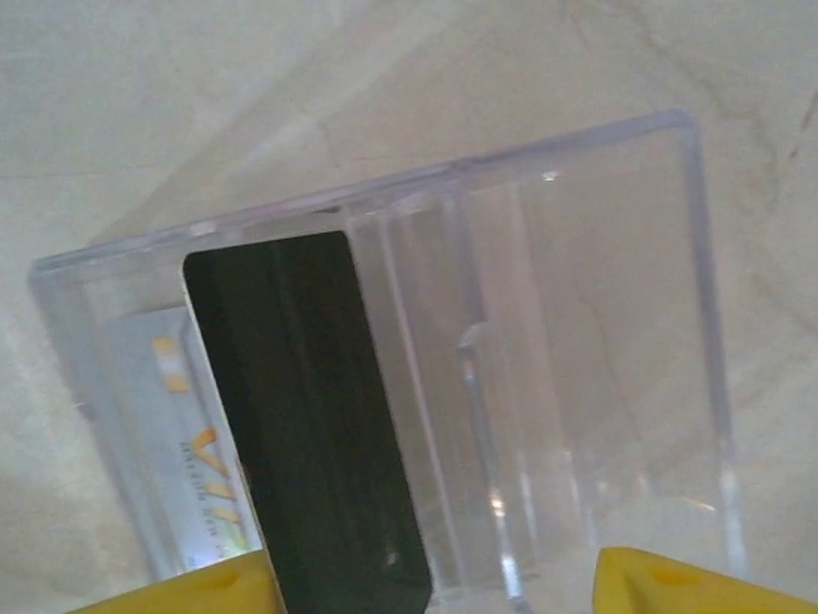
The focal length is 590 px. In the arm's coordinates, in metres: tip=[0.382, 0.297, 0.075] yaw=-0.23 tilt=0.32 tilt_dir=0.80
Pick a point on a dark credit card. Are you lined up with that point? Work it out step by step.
Dark credit card: pixel (279, 304)
Where the gripper would land: (409, 471)
Offset right in the image ≈ -0.025 m
Offset up in the image ≈ 0.044 m
Image right, in the arm's axes = (cos(yaw), sin(yaw)) = (cos(-0.23), sin(-0.23)) = (0.974, -0.228)
Image up, in the arm's axes = (-sin(yaw), cos(yaw)) = (0.228, 0.974)
Move = offset right × image right + offset up × image up = -0.025 × (0.974, -0.228) + 0.044 × (0.228, 0.974) = (-0.014, 0.049) m
New position = tip + move = (0.382, 0.297) + (-0.014, 0.049) = (0.368, 0.346) m
Distance to move = √((-0.014)² + 0.049²) = 0.051 m
Lined up (within 0.02 m)? 0.051 ≥ 0.02, so no
